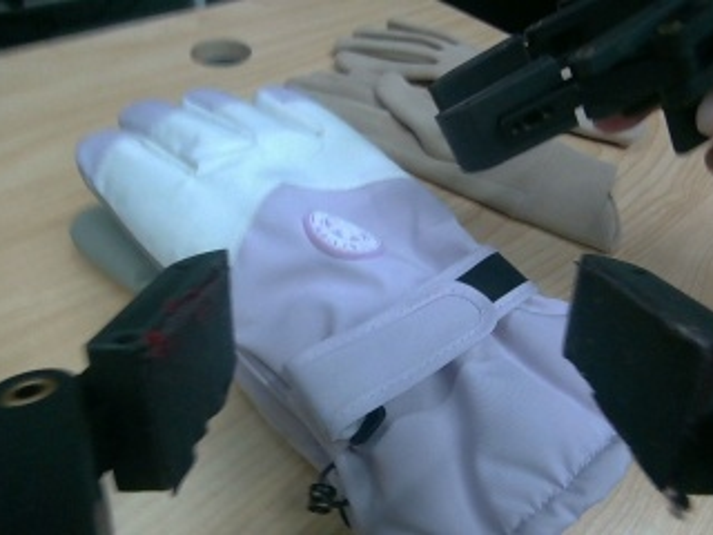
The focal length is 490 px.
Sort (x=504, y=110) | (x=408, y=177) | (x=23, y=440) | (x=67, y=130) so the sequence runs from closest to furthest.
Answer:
(x=23, y=440) < (x=504, y=110) < (x=408, y=177) < (x=67, y=130)

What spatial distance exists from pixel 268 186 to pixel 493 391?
10.8 centimetres

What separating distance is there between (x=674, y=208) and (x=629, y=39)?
0.22 meters

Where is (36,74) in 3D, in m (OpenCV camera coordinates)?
(-0.240, -0.145, 0.361)

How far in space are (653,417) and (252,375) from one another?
13.7 centimetres

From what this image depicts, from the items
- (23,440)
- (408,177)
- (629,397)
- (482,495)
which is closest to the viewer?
(23,440)

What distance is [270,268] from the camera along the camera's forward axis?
0.545ft

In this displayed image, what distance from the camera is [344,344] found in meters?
0.15

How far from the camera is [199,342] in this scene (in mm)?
79

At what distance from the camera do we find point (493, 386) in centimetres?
14.4

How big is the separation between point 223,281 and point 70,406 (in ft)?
0.11

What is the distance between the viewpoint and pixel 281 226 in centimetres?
17.0

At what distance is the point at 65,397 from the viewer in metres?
0.06

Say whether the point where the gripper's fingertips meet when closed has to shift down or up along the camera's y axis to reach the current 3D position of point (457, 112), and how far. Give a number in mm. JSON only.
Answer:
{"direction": "up", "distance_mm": 59}

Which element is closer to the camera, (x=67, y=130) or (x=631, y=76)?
(x=631, y=76)

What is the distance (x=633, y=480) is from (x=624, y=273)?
0.502ft

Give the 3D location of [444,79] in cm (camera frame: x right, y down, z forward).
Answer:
(3.6, -7.7, 19.8)

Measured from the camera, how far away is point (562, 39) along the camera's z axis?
188mm

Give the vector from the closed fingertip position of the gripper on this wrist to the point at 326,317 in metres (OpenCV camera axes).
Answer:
(-0.019, 0.009, 0.045)

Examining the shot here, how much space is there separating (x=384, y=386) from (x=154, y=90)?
1.041ft

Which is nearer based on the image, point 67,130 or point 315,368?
point 315,368

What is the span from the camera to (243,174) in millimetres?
187

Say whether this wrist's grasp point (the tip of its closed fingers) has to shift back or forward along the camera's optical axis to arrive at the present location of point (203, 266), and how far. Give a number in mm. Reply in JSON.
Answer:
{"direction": "back", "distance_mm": 26}

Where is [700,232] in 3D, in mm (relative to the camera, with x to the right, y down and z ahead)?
(215, -22, 299)

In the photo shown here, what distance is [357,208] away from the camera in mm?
187

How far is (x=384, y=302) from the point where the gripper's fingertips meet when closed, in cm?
4.7

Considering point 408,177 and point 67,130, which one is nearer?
point 408,177
